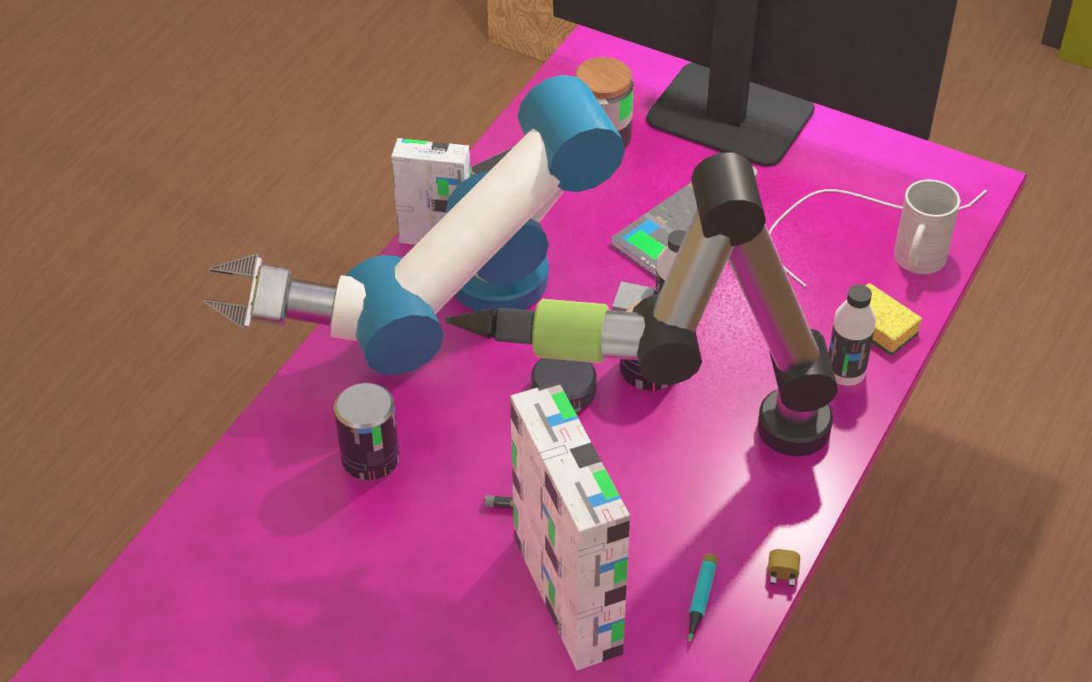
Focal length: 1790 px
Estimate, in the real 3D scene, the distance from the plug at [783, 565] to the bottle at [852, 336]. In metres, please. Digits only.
0.33
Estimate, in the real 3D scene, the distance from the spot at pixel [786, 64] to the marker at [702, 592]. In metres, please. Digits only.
0.86
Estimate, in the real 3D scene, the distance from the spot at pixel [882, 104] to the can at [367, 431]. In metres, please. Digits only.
0.91
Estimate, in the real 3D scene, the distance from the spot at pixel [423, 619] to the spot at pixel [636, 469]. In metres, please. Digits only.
0.34
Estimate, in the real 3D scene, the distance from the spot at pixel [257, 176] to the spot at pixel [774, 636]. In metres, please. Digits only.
1.92
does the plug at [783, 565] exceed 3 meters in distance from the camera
No.
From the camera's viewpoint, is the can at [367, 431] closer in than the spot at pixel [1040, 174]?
Yes.
